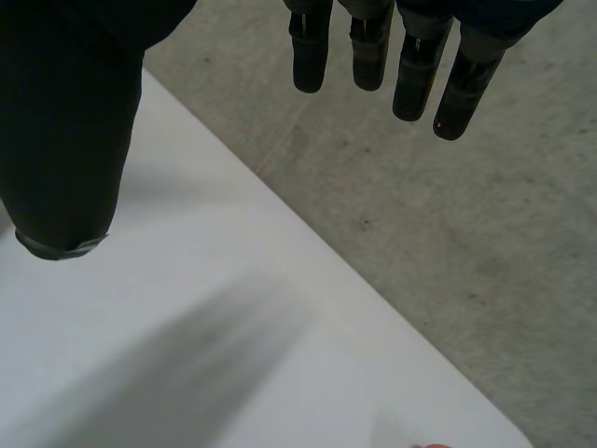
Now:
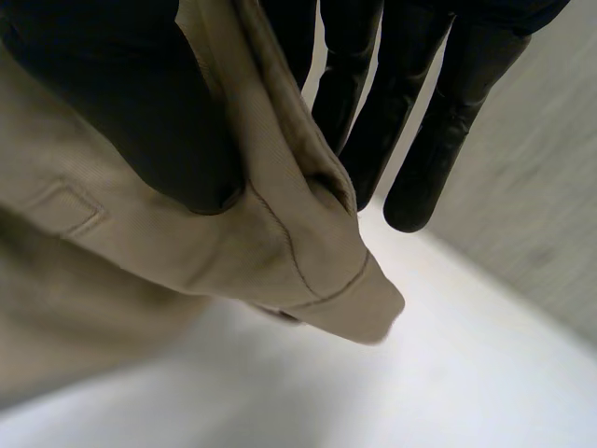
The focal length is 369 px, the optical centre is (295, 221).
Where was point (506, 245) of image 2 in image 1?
[341, 209]
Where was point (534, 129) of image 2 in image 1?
[375, 109]
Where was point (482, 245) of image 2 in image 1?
[324, 207]
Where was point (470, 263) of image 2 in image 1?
[313, 222]
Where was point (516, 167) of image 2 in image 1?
[357, 141]
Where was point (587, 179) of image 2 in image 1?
[406, 161]
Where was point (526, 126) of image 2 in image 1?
[369, 105]
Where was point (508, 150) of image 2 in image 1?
[353, 125]
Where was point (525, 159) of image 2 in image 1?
[365, 135]
